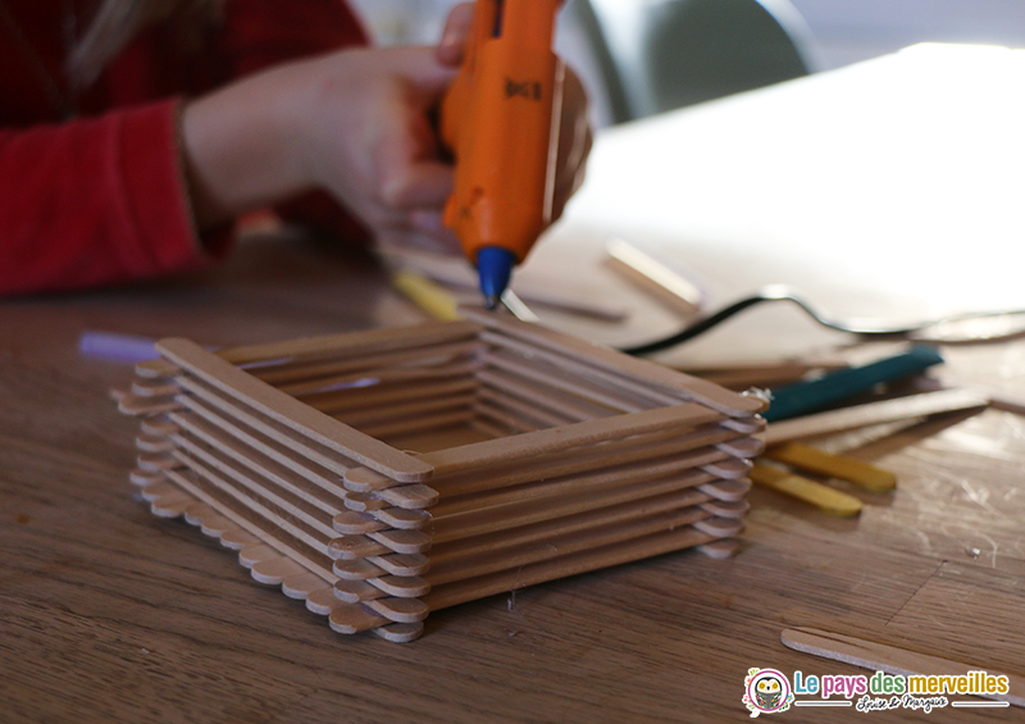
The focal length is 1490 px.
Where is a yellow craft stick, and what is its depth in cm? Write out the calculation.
Location: (833, 465)
Endpoints: (768, 449), (896, 483)
Apparent size = sqrt((896 - 768)^2 + (483 - 449)^2) = 132 px
Physical size: about 3.5 cm
Depth = focal length * physical size / apparent size = 1490 * 3.5 / 132 = 39.5 cm
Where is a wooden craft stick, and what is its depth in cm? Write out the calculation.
Location: (581, 460)
Endpoints: (346, 483), (738, 433)
Apparent size = sqrt((738 - 346)^2 + (483 - 433)^2) = 395 px
Physical size: about 8.7 cm
Depth = focal length * physical size / apparent size = 1490 * 8.7 / 395 = 32.8 cm
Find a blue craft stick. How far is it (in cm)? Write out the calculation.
Location: (846, 383)
Endpoints: (762, 413), (938, 353)
Apparent size = sqrt((938 - 762)^2 + (413 - 353)^2) = 186 px
Physical size: about 5.4 cm
Depth = focal length * physical size / apparent size = 1490 * 5.4 / 186 = 43.3 cm
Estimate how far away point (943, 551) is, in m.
0.354
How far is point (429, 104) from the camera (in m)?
0.488
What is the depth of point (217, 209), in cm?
54.7
